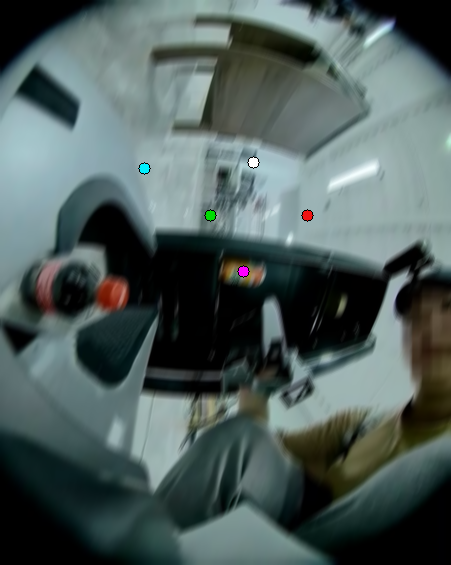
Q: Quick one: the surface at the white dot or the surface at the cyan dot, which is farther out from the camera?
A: The surface at the white dot
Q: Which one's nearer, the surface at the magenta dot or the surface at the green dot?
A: The surface at the magenta dot
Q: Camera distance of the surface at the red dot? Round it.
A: Approx. 3.1 m
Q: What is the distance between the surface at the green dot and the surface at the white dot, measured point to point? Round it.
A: Approx. 1.7 m
